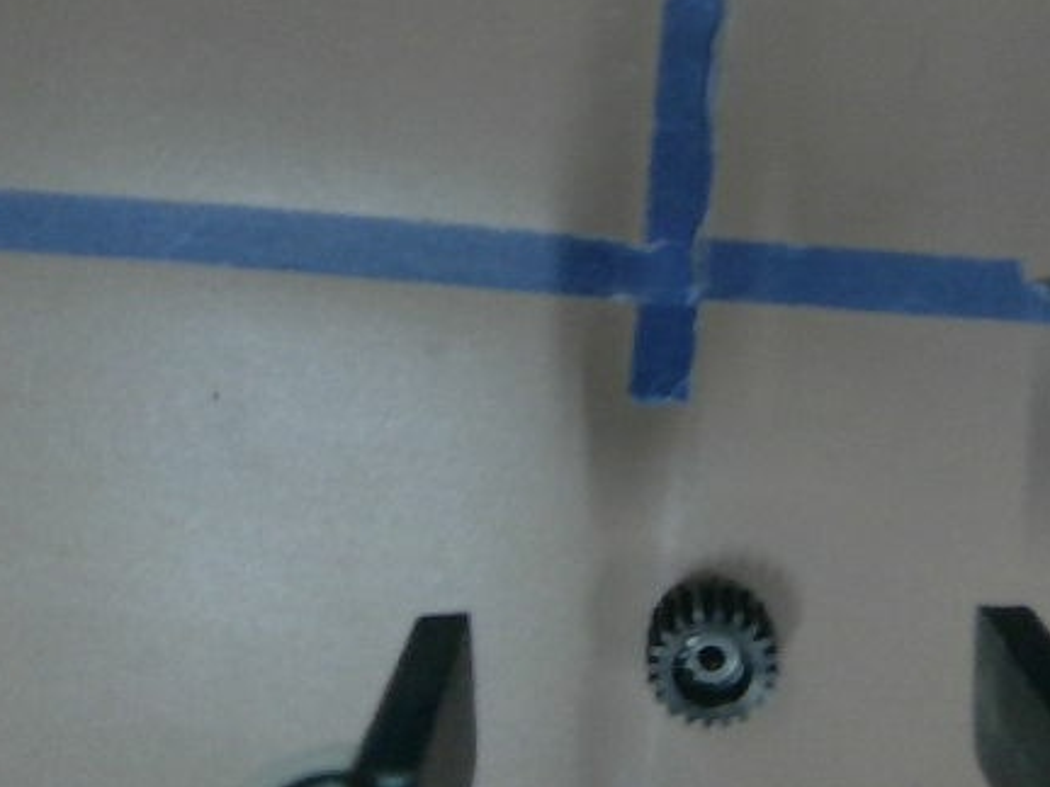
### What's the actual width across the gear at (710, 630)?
About 0.8 in, judging by the image.

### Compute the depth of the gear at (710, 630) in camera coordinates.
About 7.2 in.

